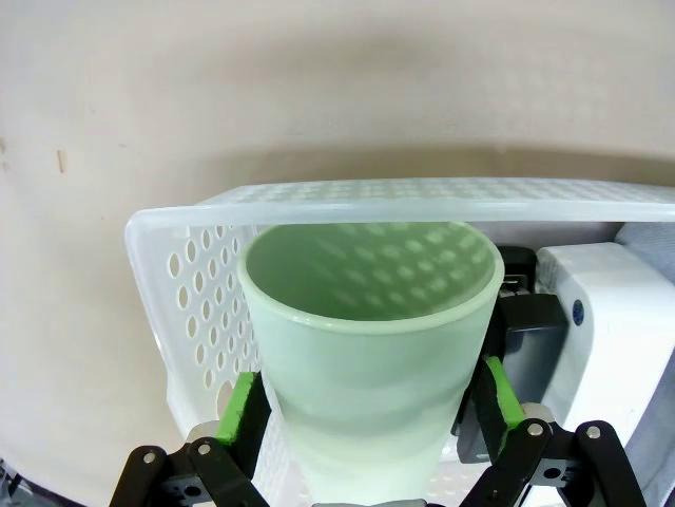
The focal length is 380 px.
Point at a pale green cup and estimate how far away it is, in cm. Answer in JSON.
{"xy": [327, 293], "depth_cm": 13.4}
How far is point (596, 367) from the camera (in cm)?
11.8
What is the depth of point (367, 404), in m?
0.10
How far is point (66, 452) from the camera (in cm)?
28.7
